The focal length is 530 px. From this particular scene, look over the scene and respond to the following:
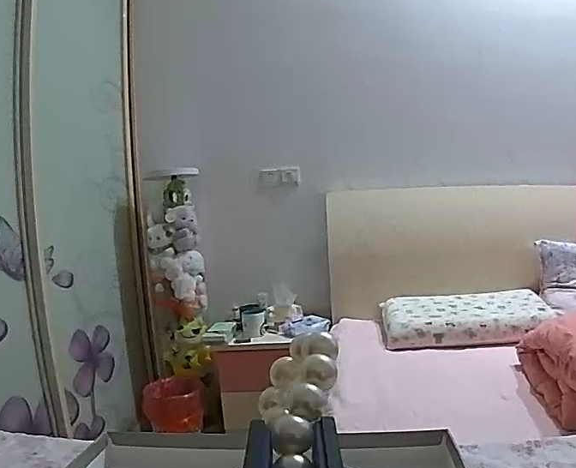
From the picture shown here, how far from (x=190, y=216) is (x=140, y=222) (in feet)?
1.00

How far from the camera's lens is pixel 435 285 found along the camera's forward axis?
7.128 ft

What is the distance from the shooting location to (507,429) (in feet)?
3.61

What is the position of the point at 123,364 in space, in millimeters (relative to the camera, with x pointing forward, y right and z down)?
(2128, -706, 543)

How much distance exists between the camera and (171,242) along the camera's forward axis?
2196mm

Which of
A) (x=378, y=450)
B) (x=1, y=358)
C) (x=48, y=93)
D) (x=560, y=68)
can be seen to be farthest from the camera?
(x=560, y=68)

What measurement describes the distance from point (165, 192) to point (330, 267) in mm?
778

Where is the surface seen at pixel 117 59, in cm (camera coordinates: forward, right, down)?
(228.5, -78.6, -82.7)

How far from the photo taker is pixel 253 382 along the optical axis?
202.1cm

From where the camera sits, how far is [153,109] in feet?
7.85

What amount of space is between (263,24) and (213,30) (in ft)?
0.78

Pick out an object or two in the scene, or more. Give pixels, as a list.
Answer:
- white pearl bracelet [297,396]

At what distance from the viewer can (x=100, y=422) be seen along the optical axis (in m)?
1.87

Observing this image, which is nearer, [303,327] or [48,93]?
[48,93]

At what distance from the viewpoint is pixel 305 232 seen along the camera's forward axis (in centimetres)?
231.8

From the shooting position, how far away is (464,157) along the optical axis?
222.1cm

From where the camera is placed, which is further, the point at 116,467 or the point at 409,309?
the point at 409,309

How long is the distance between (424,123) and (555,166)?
63.2 centimetres
